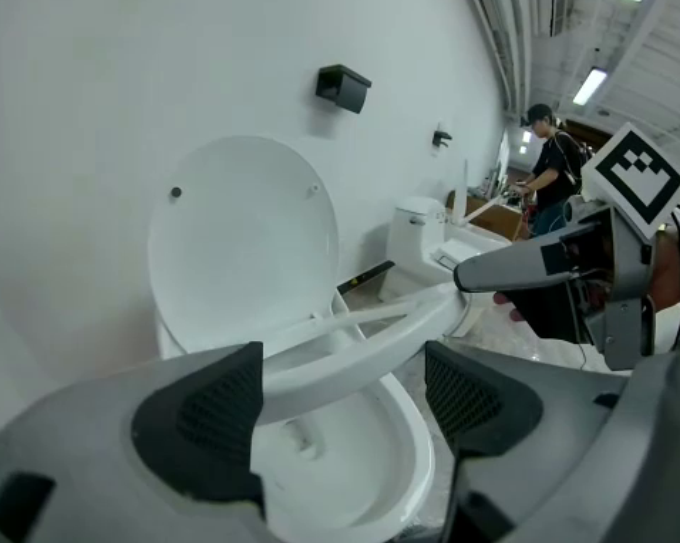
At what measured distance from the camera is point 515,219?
1.778m

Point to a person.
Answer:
[546, 169]

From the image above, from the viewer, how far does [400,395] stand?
38.7cm

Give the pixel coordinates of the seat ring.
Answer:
[347,356]

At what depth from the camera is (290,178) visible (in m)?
0.375

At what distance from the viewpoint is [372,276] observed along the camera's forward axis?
152.7 cm

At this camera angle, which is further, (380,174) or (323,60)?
(380,174)

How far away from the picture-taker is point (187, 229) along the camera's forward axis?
0.292 meters

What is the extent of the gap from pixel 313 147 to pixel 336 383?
792 millimetres

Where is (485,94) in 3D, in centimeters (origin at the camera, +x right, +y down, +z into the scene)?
(186.4, -218.5, 181.9)

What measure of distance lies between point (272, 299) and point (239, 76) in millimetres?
587

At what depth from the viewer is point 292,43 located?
42.5cm

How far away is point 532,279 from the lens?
109 mm

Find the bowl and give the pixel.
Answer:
[367,482]

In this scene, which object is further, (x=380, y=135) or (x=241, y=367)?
(x=380, y=135)

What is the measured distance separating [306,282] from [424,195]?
1530mm

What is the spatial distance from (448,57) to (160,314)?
6.665ft

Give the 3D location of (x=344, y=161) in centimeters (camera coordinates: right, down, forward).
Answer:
(2.0, -47.2, 84.1)

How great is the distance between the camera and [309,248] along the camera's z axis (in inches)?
17.69

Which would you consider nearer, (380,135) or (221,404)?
(221,404)
